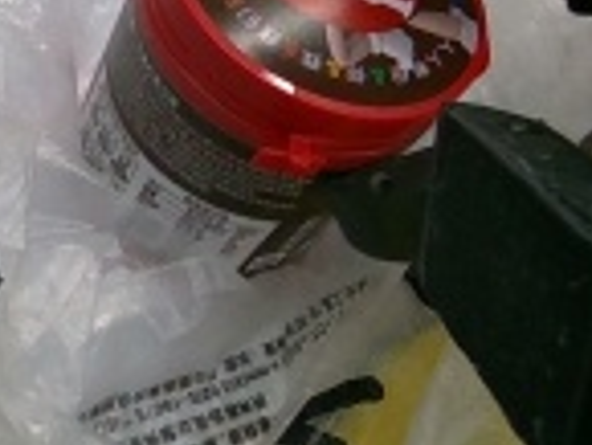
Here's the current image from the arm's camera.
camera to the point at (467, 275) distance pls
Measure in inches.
Around 3.9 inches.

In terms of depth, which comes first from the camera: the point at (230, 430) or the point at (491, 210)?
The point at (491, 210).

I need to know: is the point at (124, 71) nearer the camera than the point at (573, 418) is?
No.

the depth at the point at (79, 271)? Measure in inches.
Around 7.0 inches.

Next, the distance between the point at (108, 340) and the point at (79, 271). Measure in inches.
Around 0.6 inches.

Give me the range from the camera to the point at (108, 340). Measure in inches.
Around 7.1 inches.

